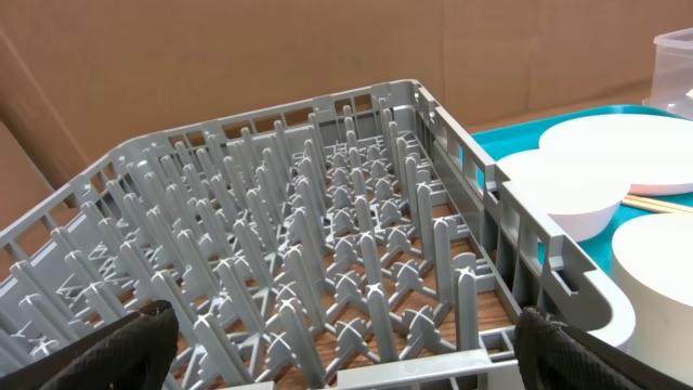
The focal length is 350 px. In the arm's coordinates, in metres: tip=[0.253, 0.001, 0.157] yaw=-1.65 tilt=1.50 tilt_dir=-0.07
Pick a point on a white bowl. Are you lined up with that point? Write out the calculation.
White bowl: pixel (578, 193)
Going straight down, the gripper lands: below the picture
Error right in the picture ≈ 0.208 m
Error up in the picture ≈ 0.234 m
Picture right, in the arm's axes = (cos(yaw), sin(yaw)) = (cos(-1.65), sin(-1.65)) = (-0.079, -0.997)
Picture up, in the arm's axes = (-sin(yaw), cos(yaw)) = (0.997, -0.079)
Move = error right × picture right + error up × picture up = 0.208 × (-0.079, -0.997) + 0.234 × (0.997, -0.079) = (0.217, -0.226) m
Goal = tip + move = (0.253, 0.001) + (0.217, -0.226) = (0.470, -0.225) m
Length of the move = √(0.217² + (-0.226)²) = 0.313 m
Lined up (within 0.02 m)? 0.313 ≥ 0.02, so no
